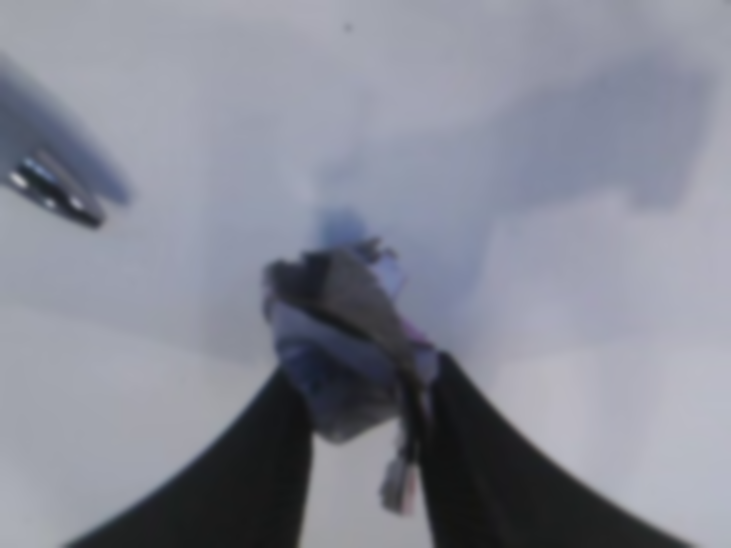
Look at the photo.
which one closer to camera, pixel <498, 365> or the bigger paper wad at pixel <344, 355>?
The bigger paper wad at pixel <344, 355>
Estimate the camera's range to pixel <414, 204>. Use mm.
115 millimeters
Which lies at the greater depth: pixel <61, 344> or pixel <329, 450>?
Pixel <329, 450>
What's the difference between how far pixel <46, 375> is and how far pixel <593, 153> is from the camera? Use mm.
28 millimeters
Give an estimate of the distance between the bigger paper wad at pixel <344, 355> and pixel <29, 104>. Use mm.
73 millimeters
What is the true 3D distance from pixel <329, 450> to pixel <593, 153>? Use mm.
101 millimeters
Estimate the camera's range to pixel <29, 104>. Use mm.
103 millimeters
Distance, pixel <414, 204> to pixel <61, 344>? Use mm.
89 millimeters
